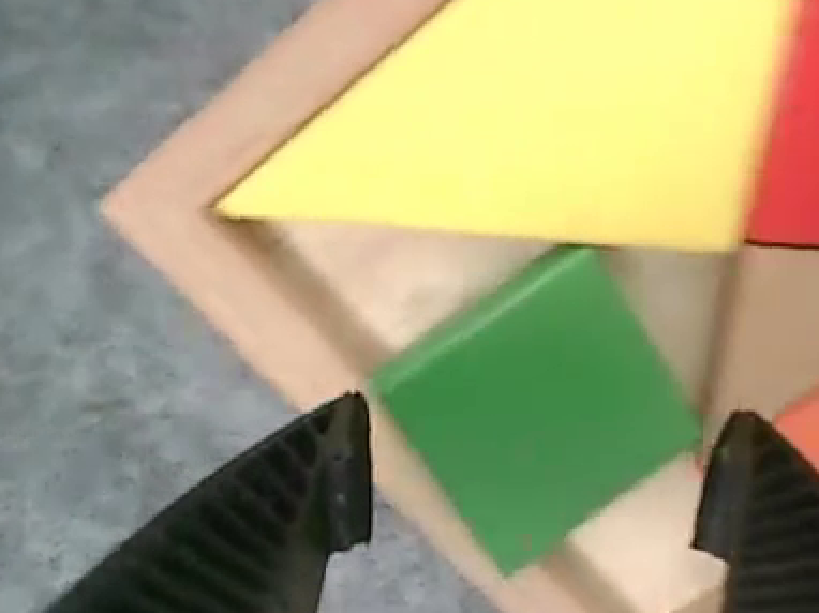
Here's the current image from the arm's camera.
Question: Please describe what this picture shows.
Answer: The picture shows two black gripper fingers around a green square block that lies tilted in a wooden tray with yellow, red and orange pieces, on a mottled grey surface.

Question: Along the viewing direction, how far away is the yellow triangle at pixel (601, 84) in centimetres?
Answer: 12.3cm.

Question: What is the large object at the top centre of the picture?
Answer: It is a flat yellow piece that appears triangular.

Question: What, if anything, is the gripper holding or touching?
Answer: The gripper's fingers are on either side of a green square block, although it is not clear whether they are touching it.

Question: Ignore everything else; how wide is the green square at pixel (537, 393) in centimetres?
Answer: 3.7cm.

